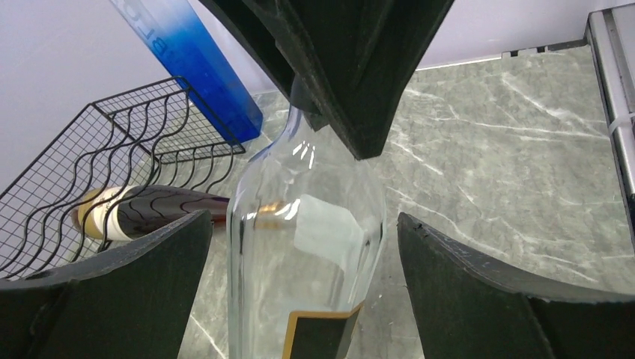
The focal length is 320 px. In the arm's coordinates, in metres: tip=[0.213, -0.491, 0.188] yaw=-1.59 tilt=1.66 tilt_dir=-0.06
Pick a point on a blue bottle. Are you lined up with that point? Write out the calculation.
Blue bottle: pixel (164, 22)
Spot straight below the gripper: (389, 339)
Error right in the image ≈ -0.179 m
Error up in the image ≈ 0.323 m
Image right, in the arm's axes = (cos(yaw), sin(yaw)) = (cos(-1.59), sin(-1.59)) = (-0.019, -1.000)
Image up, in the arm's axes = (-sin(yaw), cos(yaw)) = (1.000, -0.019)
Move = error right × image right + error up × image up = -0.179 × (-0.019, -1.000) + 0.323 × (1.000, -0.019) = (0.326, 0.173) m
Target = tip + move = (0.213, -0.491) + (0.326, 0.173) = (0.539, -0.318) m
Length of the move = √(0.326² + 0.173²) = 0.369 m
Lined up (within 0.02 m)? 0.369 ≥ 0.02, so no
